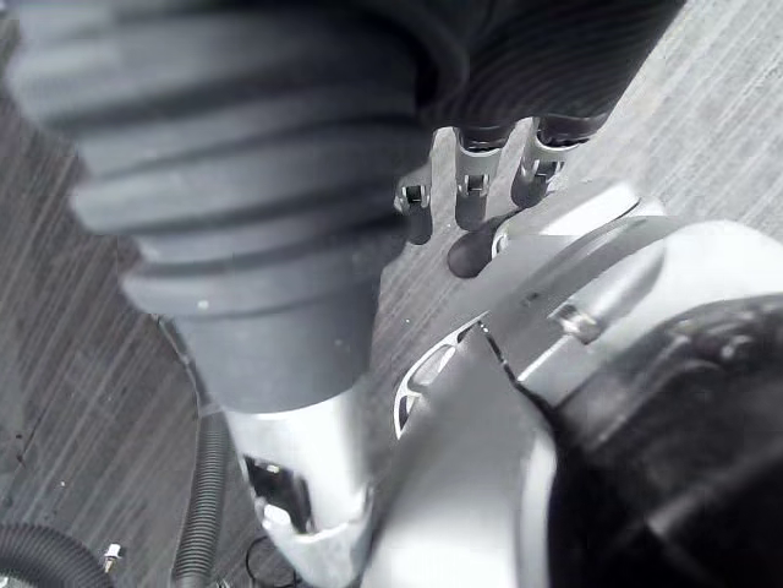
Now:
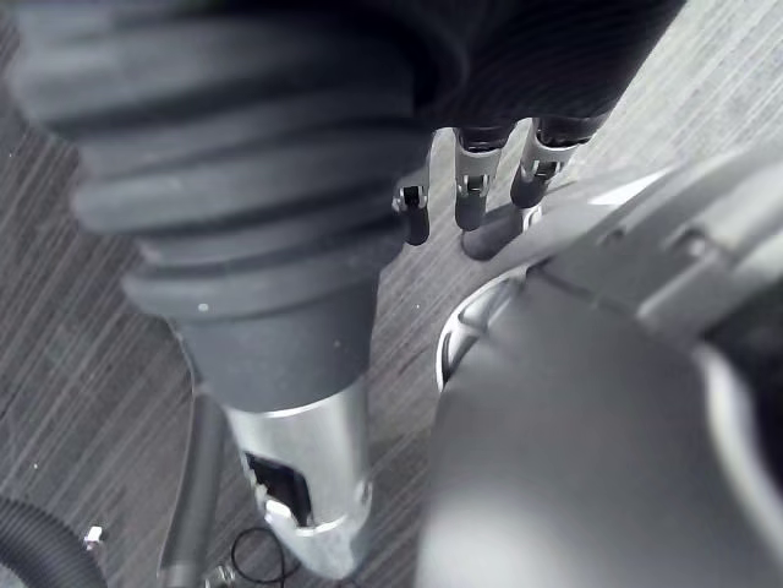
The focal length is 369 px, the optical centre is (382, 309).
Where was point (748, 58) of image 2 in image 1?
[718, 61]
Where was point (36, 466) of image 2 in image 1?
[63, 483]
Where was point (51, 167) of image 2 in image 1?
[62, 206]
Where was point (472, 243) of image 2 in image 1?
[457, 260]
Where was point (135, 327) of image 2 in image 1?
[145, 351]
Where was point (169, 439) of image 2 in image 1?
[182, 454]
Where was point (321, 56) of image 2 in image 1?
on the gripper
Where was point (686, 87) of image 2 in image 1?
[657, 96]
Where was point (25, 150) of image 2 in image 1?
[36, 191]
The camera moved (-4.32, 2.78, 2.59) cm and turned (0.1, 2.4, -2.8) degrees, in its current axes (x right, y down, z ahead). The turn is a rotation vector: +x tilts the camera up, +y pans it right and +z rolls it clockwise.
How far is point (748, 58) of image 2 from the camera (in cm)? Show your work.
Same point in image 1: (718, 61)
Lens distortion: too large to triangulate
Depth ≈ 47.8 cm
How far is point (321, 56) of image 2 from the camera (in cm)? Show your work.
Same point in image 1: it moves with the camera, so can't triangulate
Depth ≈ 4.5 cm
